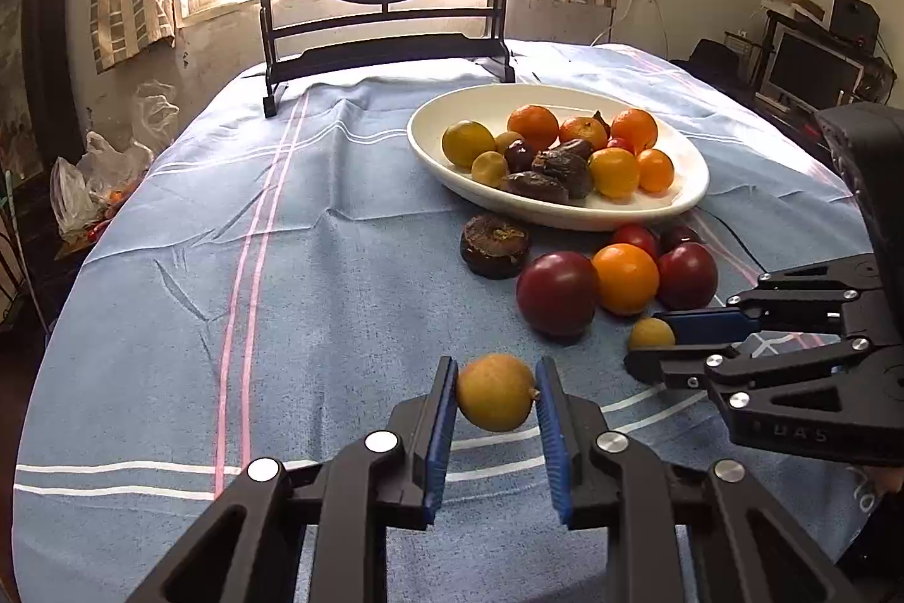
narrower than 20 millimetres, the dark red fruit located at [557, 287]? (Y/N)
N
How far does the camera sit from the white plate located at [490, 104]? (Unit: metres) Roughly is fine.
Approx. 0.38 metres
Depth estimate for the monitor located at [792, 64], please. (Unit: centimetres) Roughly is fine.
Approx. 110 centimetres
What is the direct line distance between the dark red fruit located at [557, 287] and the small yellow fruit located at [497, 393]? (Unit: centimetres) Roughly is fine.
Approx. 8 centimetres
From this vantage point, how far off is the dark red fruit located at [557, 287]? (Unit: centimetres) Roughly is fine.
Approx. 17 centimetres
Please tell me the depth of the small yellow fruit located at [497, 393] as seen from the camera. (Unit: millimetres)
Approx. 110 millimetres
